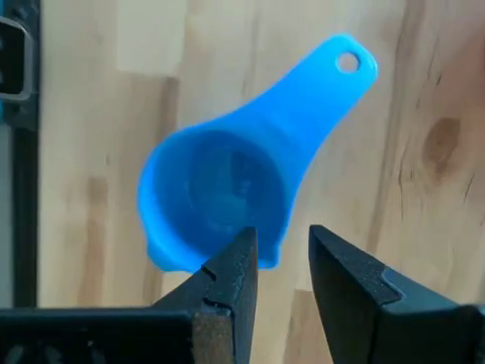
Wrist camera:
- Along the tool's pointing axis, how far past the tip is the blue cup at pixel (x=225, y=168) in metres?
- 0.071 meters
- does the gripper's pointing line pass within 0.04 meters of the blue cup at pixel (x=225, y=168)
- yes
